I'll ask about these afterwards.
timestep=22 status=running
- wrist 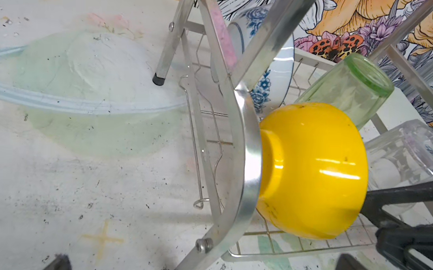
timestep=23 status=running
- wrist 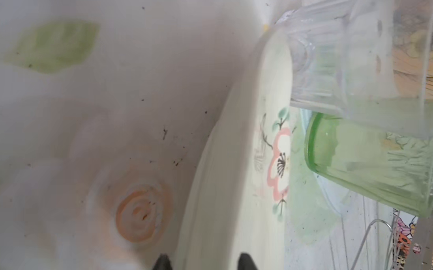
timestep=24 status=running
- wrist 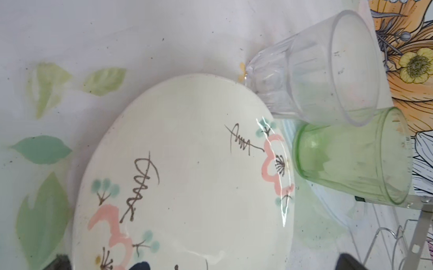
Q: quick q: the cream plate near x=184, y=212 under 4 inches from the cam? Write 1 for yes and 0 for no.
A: 0
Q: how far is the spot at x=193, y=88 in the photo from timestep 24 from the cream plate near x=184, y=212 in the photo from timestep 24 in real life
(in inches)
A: 3.6 inches.
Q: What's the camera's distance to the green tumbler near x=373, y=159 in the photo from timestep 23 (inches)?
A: 8.0 inches.
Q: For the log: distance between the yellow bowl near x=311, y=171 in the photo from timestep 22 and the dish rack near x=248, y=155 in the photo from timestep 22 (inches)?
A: 2.9 inches.
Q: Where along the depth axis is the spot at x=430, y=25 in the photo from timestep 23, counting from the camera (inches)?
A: 4.6 inches.
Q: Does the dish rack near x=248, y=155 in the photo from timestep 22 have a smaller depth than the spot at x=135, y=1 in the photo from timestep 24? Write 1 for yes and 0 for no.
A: 1
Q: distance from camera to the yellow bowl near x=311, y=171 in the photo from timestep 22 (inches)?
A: 7.5 inches.
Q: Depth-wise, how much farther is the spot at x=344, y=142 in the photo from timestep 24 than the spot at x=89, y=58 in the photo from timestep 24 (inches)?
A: 3.4 inches.
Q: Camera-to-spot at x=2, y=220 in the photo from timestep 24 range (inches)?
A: 5.4 inches.
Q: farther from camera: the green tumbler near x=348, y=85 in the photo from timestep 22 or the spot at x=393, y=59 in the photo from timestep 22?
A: The spot at x=393, y=59 in the photo from timestep 22.
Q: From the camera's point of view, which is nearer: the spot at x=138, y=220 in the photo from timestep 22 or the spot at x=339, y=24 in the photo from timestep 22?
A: The spot at x=138, y=220 in the photo from timestep 22.
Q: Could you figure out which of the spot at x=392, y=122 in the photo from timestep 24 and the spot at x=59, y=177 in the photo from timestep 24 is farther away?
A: The spot at x=392, y=122 in the photo from timestep 24.
